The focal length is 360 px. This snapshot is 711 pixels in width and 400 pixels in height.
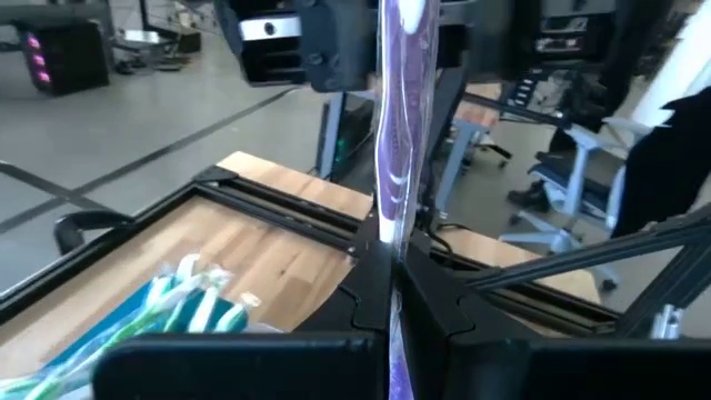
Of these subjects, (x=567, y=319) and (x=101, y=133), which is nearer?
(x=567, y=319)

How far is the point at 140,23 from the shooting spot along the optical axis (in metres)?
3.888

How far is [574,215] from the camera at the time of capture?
179.7 cm

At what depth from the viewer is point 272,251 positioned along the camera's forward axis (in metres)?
0.577

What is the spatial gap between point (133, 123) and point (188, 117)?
0.409 meters

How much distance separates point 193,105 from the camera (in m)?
3.202

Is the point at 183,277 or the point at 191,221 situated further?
the point at 191,221

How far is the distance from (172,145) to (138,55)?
188.2cm

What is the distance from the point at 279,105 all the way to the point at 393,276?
146.56 inches

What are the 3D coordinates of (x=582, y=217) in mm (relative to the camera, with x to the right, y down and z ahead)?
(1124, 71, 1784)

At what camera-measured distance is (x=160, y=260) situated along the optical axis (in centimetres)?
51.9

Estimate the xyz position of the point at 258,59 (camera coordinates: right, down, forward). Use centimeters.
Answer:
(-5.2, -7.6, 18.8)

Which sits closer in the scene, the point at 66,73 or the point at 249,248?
the point at 249,248

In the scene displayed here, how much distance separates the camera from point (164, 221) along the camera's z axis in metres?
0.587

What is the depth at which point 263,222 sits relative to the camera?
63.2 cm

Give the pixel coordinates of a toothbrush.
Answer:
[391, 156]

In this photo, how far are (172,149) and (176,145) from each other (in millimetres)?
80

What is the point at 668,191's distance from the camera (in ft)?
4.960
